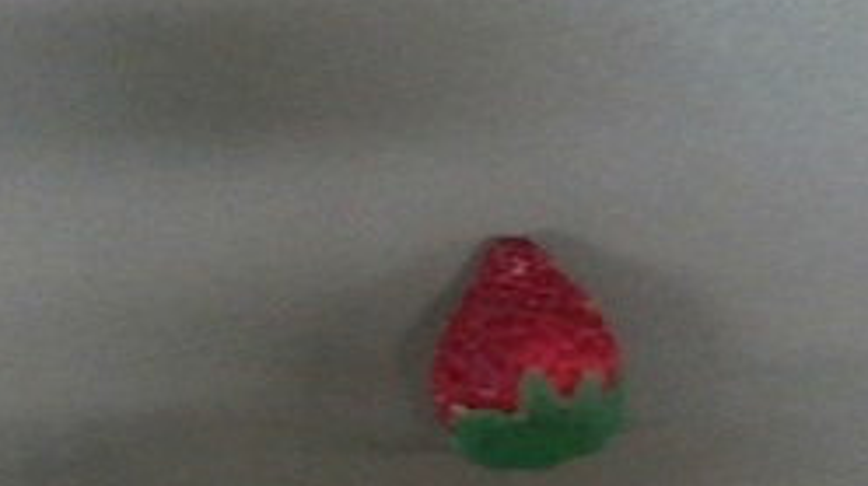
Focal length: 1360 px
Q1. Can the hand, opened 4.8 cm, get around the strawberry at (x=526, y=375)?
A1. Yes

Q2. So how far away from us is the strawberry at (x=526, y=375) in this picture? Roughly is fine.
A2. About 21 cm

